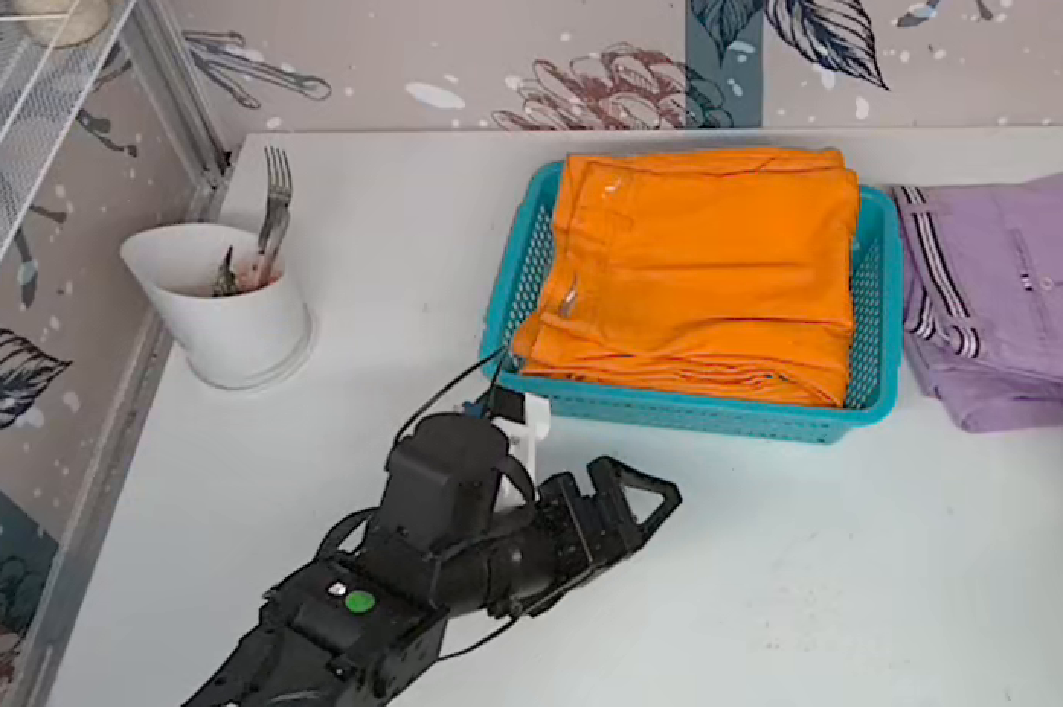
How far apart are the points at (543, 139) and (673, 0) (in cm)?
22.0
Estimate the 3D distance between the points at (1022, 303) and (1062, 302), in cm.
4.2
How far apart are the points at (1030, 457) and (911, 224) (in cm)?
25.7
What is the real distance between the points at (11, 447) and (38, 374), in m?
0.07
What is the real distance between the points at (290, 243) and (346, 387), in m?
0.15
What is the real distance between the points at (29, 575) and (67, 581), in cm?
3.4
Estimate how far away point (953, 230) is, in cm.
114.0
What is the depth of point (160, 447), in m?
1.01
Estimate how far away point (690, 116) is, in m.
1.26
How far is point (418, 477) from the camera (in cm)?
62.1
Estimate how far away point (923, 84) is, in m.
1.23
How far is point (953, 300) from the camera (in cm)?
105.6
